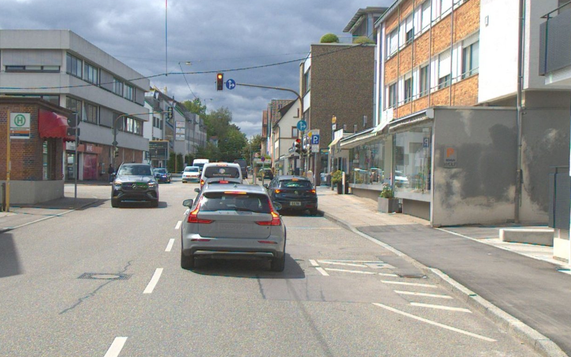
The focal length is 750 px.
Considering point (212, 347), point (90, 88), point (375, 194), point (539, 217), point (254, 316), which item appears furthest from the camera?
point (90, 88)

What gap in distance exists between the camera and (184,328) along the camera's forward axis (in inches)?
305

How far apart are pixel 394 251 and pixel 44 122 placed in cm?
1935

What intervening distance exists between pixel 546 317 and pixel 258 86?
35399mm

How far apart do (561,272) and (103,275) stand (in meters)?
7.64

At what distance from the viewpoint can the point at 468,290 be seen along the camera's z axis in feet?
35.5

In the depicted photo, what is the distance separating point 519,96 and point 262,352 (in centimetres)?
1772

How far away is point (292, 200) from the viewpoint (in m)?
28.3

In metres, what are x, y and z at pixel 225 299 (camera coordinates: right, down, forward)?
(-0.80, 1.52, 9.81)

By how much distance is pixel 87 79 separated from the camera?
7434cm

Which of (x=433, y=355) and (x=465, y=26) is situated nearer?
(x=433, y=355)

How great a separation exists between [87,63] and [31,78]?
26.8ft

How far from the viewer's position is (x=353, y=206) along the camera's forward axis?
105 feet

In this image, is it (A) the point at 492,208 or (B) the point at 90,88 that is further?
(B) the point at 90,88

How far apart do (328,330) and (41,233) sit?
45.5 feet

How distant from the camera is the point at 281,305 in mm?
9540

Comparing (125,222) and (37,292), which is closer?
(37,292)

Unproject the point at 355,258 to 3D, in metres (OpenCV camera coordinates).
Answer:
(1.45, 1.60, 15.69)

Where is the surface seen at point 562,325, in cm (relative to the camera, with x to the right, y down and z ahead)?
(297, 150, 815)

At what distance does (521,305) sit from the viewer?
9594 mm

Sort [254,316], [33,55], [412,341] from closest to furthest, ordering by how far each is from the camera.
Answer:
[412,341] < [254,316] < [33,55]

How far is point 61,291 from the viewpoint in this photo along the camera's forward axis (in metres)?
10.1

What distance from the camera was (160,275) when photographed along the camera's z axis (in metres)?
12.0
